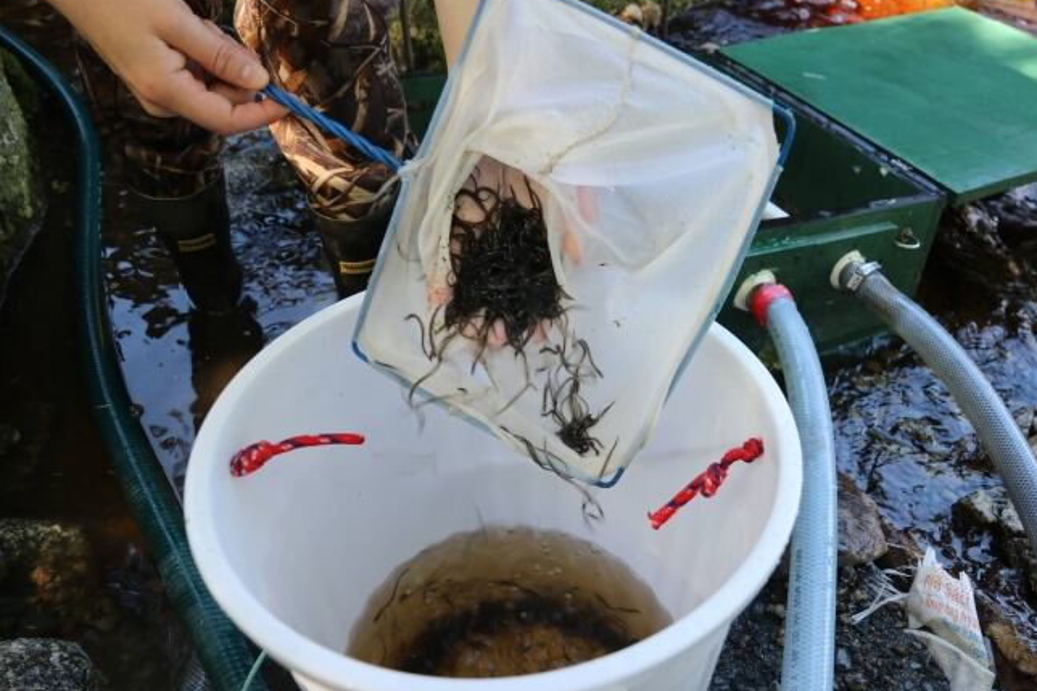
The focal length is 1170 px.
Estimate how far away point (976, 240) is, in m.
1.673
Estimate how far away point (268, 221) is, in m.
1.523
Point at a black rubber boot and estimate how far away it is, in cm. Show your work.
Location: (198, 245)
Edges: (176, 198), (229, 311)
Apparent span = sqrt((229 - 176)^2 + (311 - 198)^2) = 125 px
Actual span: about 13.7 cm
Distance = focal length * actual span / apparent span = 1170 * 13.7 / 125 = 128.2 cm
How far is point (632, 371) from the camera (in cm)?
85.9
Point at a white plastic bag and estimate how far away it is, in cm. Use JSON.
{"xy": [952, 638], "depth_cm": 105.9}
